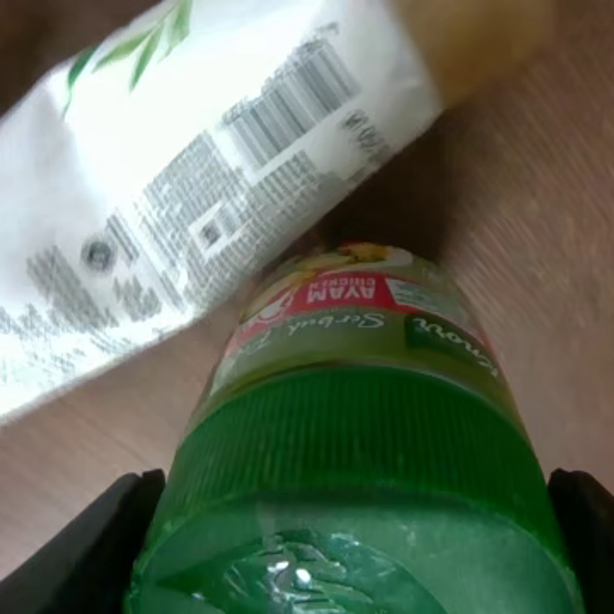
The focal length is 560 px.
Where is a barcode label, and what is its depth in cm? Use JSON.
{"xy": [311, 91], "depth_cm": 10.7}
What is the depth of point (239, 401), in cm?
8.7
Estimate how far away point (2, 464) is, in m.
0.200
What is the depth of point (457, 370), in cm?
9.3
